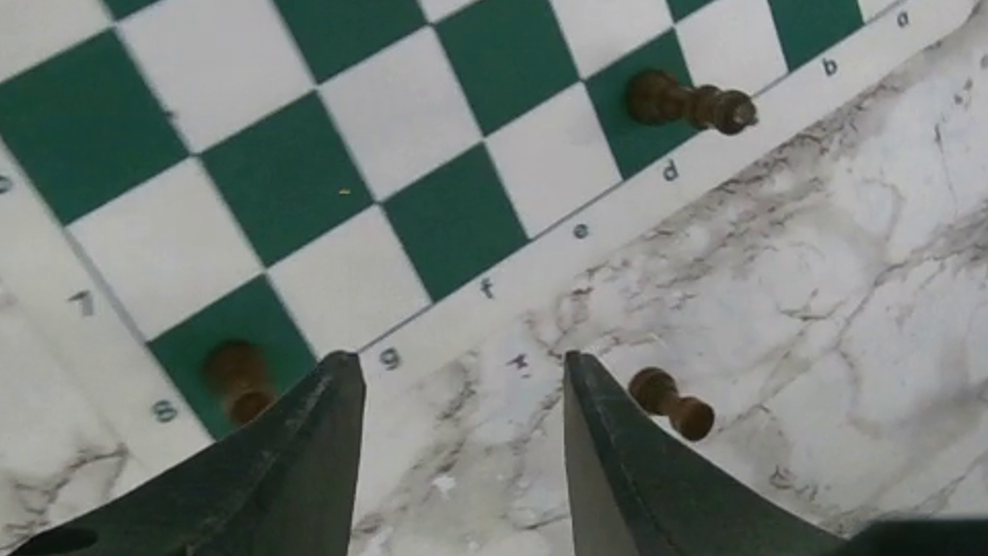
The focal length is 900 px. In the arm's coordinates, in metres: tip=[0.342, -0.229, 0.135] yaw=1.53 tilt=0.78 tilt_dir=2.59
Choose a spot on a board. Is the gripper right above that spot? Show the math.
Board: at (237, 9)
Going straight down, the gripper lands at: (293, 246)
Gap right in the picture ≈ -0.012 m
Gap up in the picture ≈ 0.064 m
Picture right, in the arm's axes = (cos(yaw), sin(yaw)) = (cos(1.53), sin(1.53)) = (0.041, 0.999)
Picture up, in the arm's axes = (-sin(yaw), cos(yaw)) = (-0.999, 0.041)
Move = gap right * picture right + gap up * picture up = -0.012 * (0.041, 0.999) + 0.064 * (-0.999, 0.041) = (-0.064, -0.009) m
Goal = tip + move = (0.342, -0.229) + (-0.064, -0.009) = (0.278, -0.238) m
Length of the move = sqrt((-0.064)^2 + (-0.009)^2) = 0.065 m
Lined up (within 0.02 m)? 0.065 >= 0.02, so no
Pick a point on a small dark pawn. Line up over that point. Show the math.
Small dark pawn: at (661, 101)
Going straight down, the gripper lands at: (293, 246)
Gap right in the picture ≈ 0.111 m
Gap up in the picture ≈ 0.039 m
Picture right, in the arm's axes = (cos(yaw), sin(yaw)) = (cos(1.53), sin(1.53)) = (0.041, 0.999)
Picture up, in the arm's axes = (-sin(yaw), cos(yaw)) = (-0.999, 0.041)
Move = gap right * picture right + gap up * picture up = 0.111 * (0.041, 0.999) + 0.039 * (-0.999, 0.041) = (-0.034, 0.112) m
Goal = tip + move = (0.342, -0.229) + (-0.034, 0.112) = (0.308, -0.117) m
Length of the move = sqrt((-0.034)^2 + 0.112^2) = 0.117 m
Lined up to begin with (within 0.02 m)? 0.117 >= 0.02, so no
